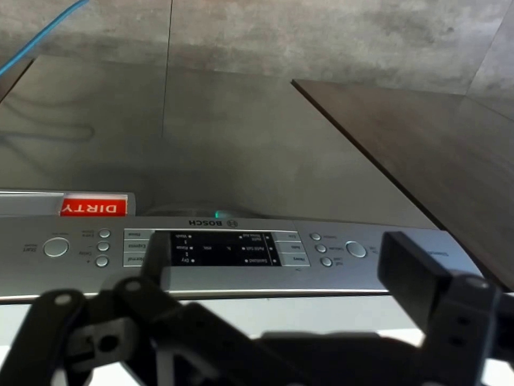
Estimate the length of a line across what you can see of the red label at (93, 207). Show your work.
True span ≈ 6.6 cm
Edge pixels: (61, 207), (126, 207)
Span in pixels = 126 - 61 = 65 px
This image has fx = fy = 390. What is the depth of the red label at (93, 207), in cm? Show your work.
Depth = focal length · true span / span in pixels = 390 · 6.6 / 65 = 39.6 cm
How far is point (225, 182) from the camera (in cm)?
50.5
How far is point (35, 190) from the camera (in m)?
0.434
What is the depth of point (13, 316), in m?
0.301
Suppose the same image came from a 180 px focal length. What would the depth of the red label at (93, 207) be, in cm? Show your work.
Depth = focal length · true span / span in pixels = 180 · 6.6 / 65 = 18.3 cm
